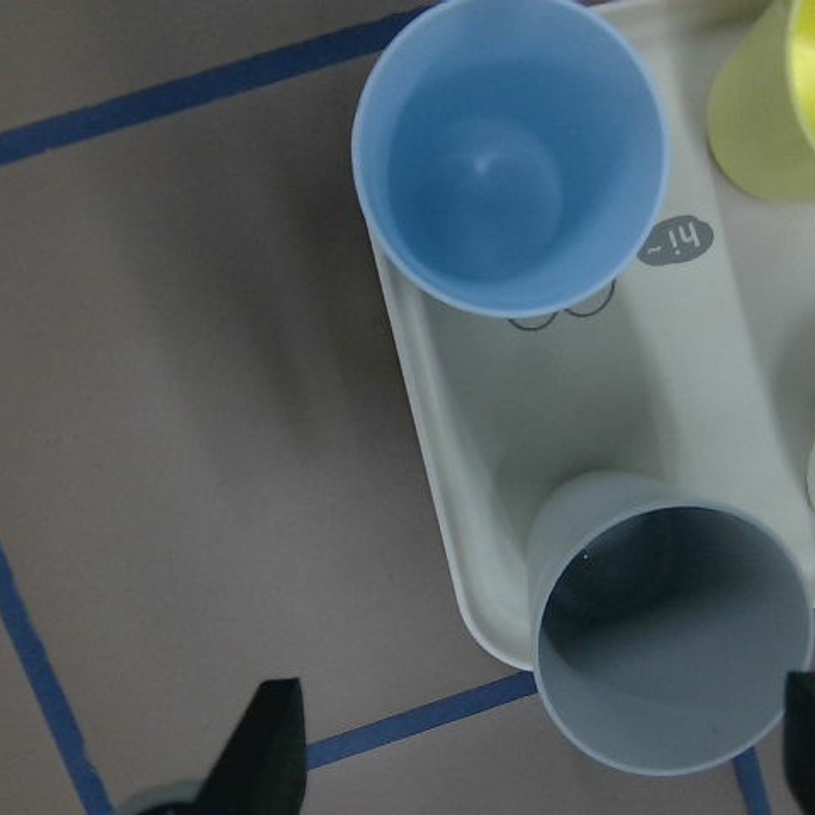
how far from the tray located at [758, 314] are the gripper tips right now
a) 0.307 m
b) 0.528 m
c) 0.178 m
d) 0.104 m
c
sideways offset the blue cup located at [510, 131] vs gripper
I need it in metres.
0.003 m left
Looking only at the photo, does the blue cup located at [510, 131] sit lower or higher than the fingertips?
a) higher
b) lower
a
